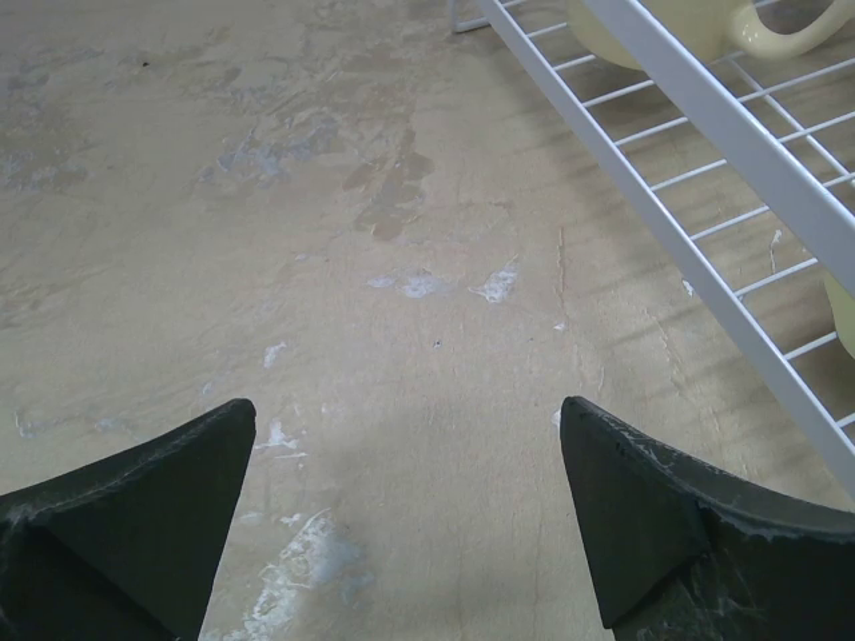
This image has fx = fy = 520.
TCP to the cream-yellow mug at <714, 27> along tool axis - 6.2 inches
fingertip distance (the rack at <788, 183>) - 4.6 inches
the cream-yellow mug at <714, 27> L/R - right
